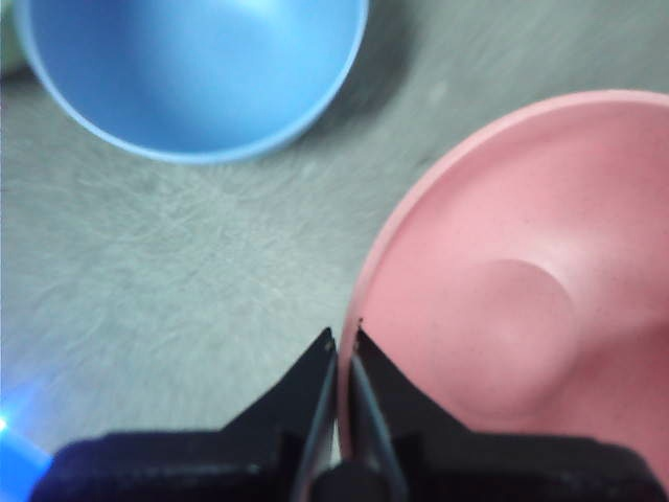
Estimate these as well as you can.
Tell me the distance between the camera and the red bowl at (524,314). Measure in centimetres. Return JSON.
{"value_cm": 17.9}
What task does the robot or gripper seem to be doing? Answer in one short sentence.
It seems to be gripping a pink bowl by its rim, to pick it up or put it down.
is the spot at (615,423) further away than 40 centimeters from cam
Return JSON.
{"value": false}
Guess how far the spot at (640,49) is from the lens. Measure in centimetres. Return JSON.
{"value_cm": 28.8}
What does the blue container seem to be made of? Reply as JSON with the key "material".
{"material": "plastic"}
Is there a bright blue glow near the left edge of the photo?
Yes, towards the bottom.
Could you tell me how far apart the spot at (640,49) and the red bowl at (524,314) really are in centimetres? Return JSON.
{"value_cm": 21.5}
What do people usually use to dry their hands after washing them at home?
A towel
